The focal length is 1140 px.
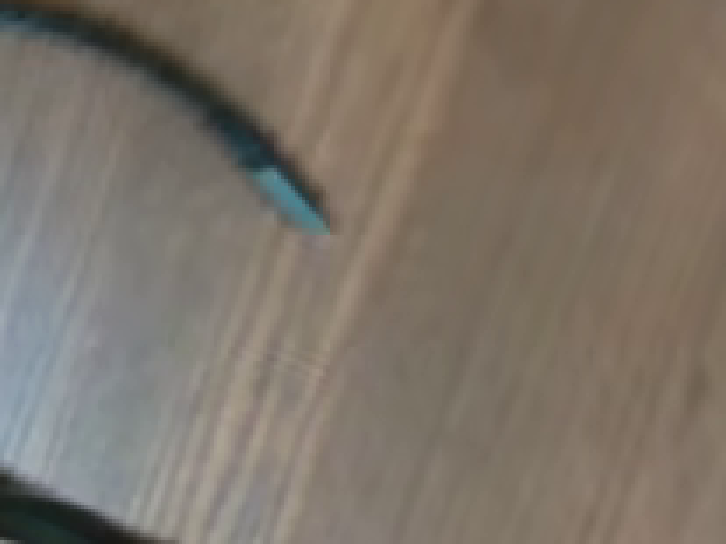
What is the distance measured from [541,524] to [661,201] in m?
0.095

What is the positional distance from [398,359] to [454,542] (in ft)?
0.203

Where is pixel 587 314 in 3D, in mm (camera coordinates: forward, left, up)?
(324, -57, -11)

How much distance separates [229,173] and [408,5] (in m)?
0.056

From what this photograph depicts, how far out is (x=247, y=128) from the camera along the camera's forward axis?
0.254 m

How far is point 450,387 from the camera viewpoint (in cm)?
30.7

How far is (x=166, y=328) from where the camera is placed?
0.258 m

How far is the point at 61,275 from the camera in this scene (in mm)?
241

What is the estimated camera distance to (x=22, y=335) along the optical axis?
239 mm

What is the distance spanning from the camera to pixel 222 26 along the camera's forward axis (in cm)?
24.4

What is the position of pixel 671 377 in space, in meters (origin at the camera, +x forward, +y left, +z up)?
(0.348, -0.084, -0.030)

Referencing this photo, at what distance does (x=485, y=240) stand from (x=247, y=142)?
0.073 m

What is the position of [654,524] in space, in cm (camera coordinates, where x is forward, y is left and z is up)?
(36.4, -8.4, -7.6)

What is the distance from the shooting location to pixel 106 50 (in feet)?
0.761

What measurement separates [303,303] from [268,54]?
2.37 inches

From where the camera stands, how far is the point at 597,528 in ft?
1.155

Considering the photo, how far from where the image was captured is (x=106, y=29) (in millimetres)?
231

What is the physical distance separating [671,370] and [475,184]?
0.094 meters
